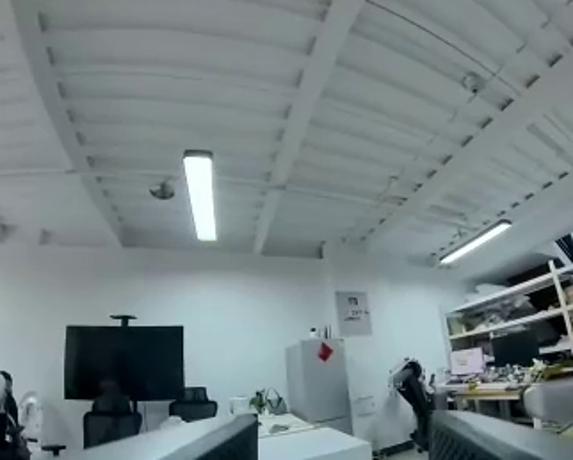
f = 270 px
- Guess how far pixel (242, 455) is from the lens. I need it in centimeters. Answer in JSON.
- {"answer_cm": 8.1}
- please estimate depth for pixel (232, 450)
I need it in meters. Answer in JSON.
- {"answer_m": 0.078}
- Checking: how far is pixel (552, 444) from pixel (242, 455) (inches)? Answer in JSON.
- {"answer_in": 4.3}
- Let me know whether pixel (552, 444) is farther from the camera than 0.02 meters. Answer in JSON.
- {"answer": true}
